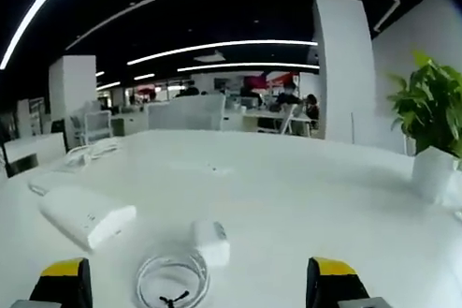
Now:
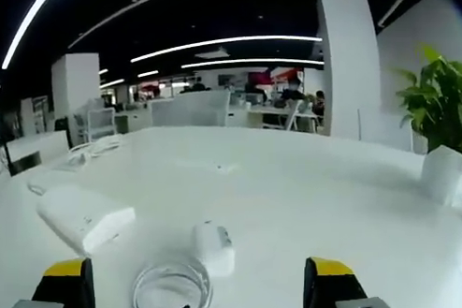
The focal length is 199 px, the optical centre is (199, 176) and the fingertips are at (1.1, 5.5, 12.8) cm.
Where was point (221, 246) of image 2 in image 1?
[217, 239]
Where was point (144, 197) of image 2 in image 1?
[143, 197]
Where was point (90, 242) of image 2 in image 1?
[94, 238]
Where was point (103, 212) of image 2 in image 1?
[105, 210]
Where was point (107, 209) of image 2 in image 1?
[109, 207]
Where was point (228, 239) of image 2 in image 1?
[223, 232]
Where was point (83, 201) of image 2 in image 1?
[85, 200]
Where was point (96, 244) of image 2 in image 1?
[101, 240]
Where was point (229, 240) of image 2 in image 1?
[224, 233]
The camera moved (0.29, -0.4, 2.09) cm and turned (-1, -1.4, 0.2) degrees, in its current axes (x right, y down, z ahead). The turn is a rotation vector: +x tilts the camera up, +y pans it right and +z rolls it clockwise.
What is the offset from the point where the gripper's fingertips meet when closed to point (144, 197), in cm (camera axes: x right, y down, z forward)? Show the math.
Same point in image 1: (143, 197)
Lens distortion: small
Without the rotation = (143, 197) rotated by (1, 1.4, -0.2) degrees = (148, 194)
Shift in x = 148 - 144 = 4 px, too small to triangulate
Depth ≈ 33.0 cm
Right of the camera ≈ -9.5 cm
Down from the camera ≈ 3.6 cm
From the fingertips = (right, down, depth) - fingertips = (-9.5, 3.6, 33.0) - (1.1, 5.5, 12.8) = (-10.6, -1.9, 20.2) cm
Between the fingers? no
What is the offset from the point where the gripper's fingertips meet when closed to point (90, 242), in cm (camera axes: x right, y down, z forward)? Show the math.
Same point in image 1: (94, 238)
Lens distortion: too large to triangulate
Depth ≈ 19.6 cm
Right of the camera ≈ -12.7 cm
Down from the camera ≈ 7.7 cm
From the fingertips = (right, down, depth) - fingertips = (-12.7, 7.7, 19.6) - (1.1, 5.5, 12.8) = (-13.8, 2.2, 6.8) cm
Between the fingers? no
